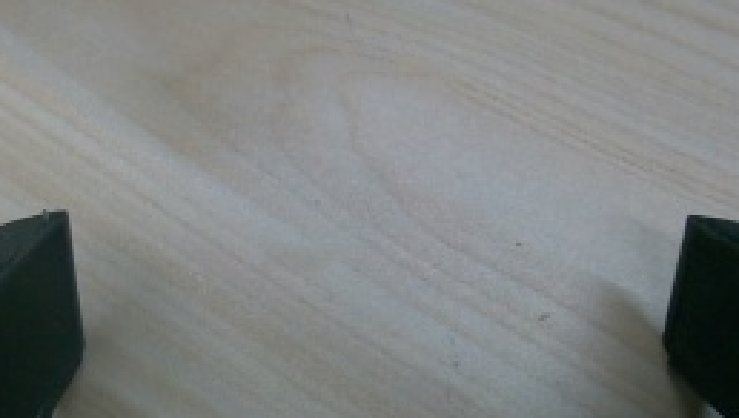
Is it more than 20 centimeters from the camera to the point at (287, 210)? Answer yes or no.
No.
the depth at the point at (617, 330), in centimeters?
It's 10.2 centimeters away.
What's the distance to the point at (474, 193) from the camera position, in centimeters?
The depth is 11.1 centimeters.
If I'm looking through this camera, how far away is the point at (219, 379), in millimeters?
The depth is 94 millimeters.
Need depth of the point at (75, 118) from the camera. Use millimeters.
The camera is 112 millimeters from the point at (75, 118).
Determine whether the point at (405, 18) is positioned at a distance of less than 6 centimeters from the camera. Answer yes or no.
No.
